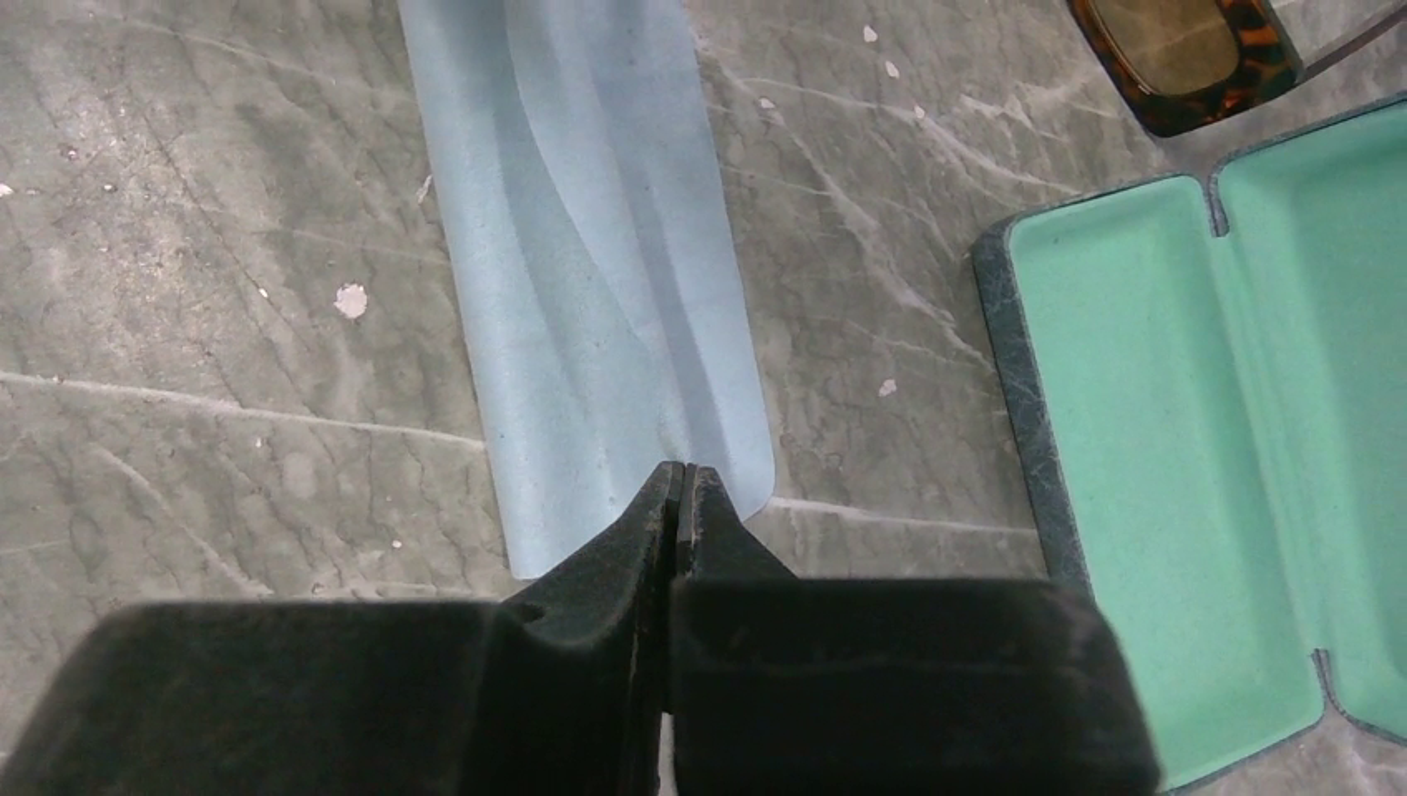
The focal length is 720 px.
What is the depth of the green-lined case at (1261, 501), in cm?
20.1
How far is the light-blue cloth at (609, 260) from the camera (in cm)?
17.2
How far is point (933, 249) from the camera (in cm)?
19.3
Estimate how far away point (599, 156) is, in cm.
16.8
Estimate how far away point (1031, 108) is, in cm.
20.1
